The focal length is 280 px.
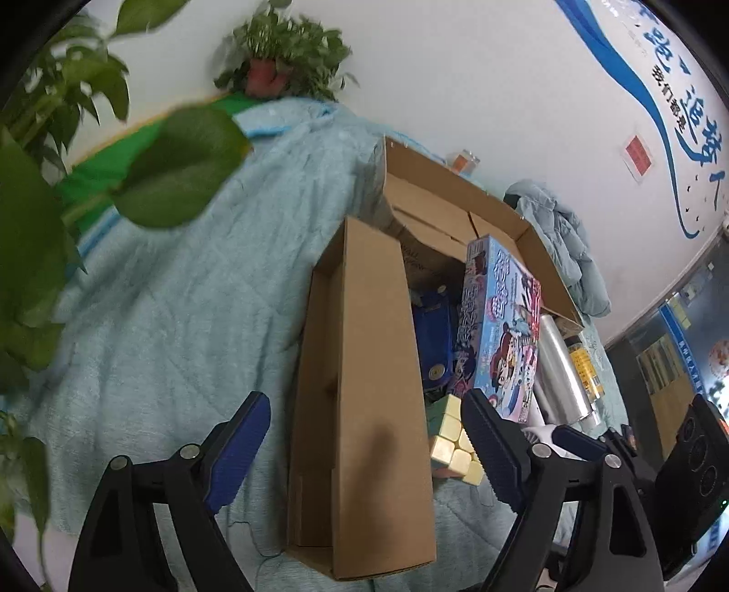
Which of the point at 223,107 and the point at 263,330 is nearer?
the point at 263,330

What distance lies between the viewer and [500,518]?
0.199 metres

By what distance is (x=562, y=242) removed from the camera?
666mm

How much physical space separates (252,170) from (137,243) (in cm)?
18.4

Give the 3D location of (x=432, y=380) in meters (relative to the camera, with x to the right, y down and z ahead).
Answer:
(0.066, 0.063, 0.262)

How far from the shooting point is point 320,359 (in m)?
0.218

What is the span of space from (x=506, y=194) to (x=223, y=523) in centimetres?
105.6

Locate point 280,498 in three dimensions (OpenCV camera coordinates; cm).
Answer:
(-5.4, 11.9, 14.9)

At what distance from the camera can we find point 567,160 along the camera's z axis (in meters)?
0.884

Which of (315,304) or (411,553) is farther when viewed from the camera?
(315,304)

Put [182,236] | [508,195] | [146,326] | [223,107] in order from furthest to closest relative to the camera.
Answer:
[508,195], [223,107], [182,236], [146,326]

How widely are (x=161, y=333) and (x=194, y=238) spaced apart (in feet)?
0.320

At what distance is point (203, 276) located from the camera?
21.5 centimetres

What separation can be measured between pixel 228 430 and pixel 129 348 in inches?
6.04

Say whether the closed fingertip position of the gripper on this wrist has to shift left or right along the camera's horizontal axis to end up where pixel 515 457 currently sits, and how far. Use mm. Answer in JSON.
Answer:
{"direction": "right", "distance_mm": 44}

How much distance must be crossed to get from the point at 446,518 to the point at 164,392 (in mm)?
242

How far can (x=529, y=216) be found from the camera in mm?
683

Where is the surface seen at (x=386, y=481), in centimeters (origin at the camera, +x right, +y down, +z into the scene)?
(1.0, 7.6, 11.3)

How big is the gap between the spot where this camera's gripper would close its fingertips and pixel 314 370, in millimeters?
88

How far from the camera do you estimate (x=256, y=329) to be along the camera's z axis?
217 millimetres

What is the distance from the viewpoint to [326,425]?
184mm

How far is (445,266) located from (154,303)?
0.315 metres

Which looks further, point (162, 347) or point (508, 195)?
point (508, 195)

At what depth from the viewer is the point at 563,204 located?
0.647 meters

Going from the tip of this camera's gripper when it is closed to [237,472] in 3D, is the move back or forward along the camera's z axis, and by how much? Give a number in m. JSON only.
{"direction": "back", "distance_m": 0.057}

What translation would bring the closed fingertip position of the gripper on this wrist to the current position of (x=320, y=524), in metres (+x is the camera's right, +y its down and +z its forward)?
(-0.026, 0.093, 0.005)

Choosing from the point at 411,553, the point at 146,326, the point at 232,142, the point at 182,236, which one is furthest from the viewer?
the point at 182,236
